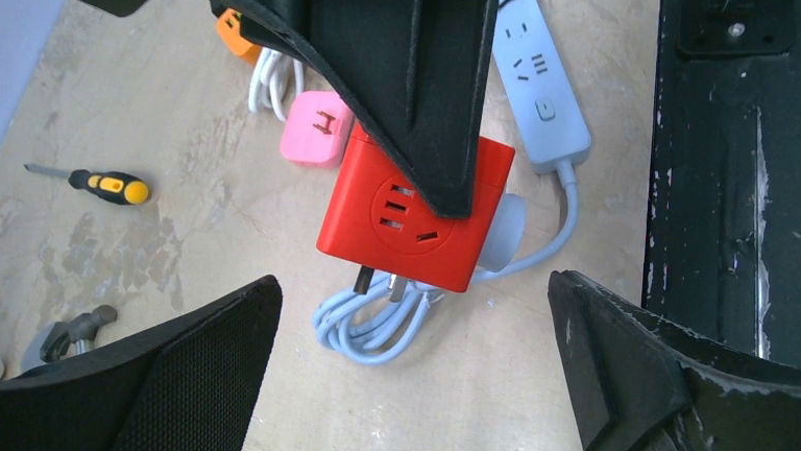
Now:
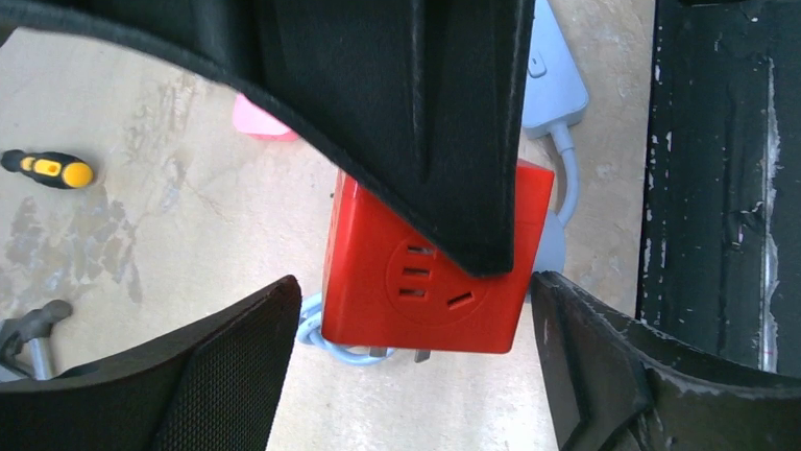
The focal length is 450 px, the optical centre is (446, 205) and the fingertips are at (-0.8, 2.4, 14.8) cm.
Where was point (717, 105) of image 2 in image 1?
[711, 147]
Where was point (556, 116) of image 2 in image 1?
[561, 154]
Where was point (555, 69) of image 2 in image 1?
[562, 113]
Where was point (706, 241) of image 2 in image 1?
[704, 266]
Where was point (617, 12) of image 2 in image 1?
[624, 65]
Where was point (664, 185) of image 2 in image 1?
[665, 215]
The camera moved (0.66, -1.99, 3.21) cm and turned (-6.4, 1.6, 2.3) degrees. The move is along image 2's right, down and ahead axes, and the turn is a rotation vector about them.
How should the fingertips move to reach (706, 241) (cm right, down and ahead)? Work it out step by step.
Match in image 1: (704, 266)
Lens distortion: small
Without the rotation = (704, 266) rotated by (6.4, -1.6, -2.3) degrees = (687, 205)
Disparity in y = 205 - 241 = -36 px
Pixels from centre = 205 - 205 = 0 px
Depth = (focal length * move down - pixels from centre * move ahead) / disparity = (450 * (-1.99) - 0 * 3.21) / (-36) = (-895.5 - 0) / (-36) = -895.5 / (-36) = 24.9 cm
Right of the camera: about 14.6 cm
Down from the camera: about 2.0 cm
From the fingertips = (right, down, depth) - fingertips = (14.6, 2.0, 24.9) - (-0.8, 2.4, 14.8) = (15.4, -0.4, 10.1) cm
Would closing now pinch that exact spot? no
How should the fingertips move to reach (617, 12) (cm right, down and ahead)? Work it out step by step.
Match in image 1: (624, 65)
Lens distortion: small, but the shift is too small to rely on once the turn is undone
Depth by eye: about 29.3 cm
Right of the camera: about 11.3 cm
Down from the camera: about -12.7 cm
From the fingertips = (right, down, depth) - fingertips = (11.3, -12.7, 29.3) - (-0.8, 2.4, 14.8) = (12.1, -15.1, 14.5) cm
Would closing now pinch that exact spot? no
